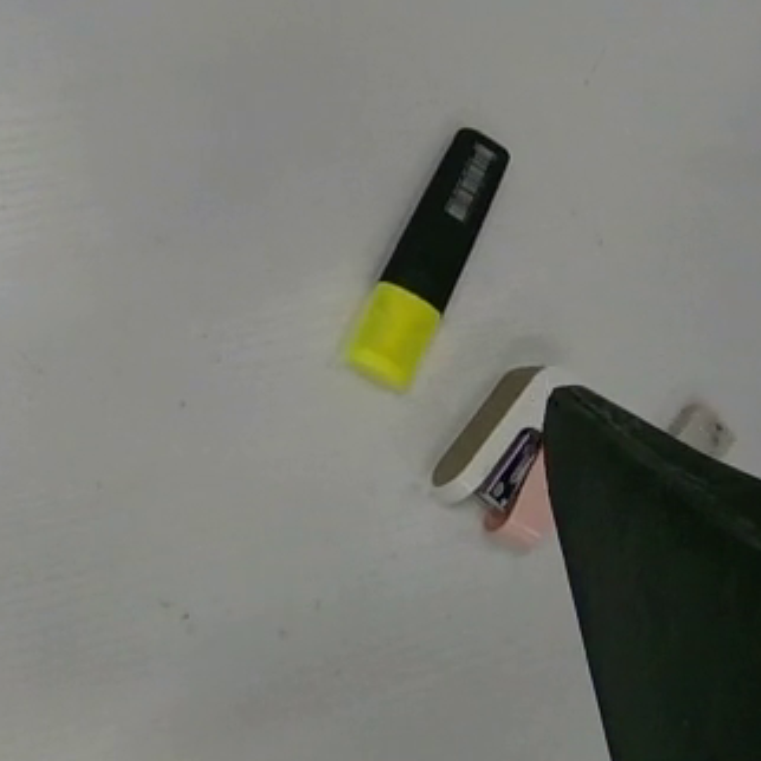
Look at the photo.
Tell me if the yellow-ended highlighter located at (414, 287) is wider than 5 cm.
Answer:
No.
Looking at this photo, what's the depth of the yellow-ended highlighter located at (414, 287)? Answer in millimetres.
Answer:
That's 339 mm.
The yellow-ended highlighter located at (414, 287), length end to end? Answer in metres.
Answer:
0.106 m, roughly.
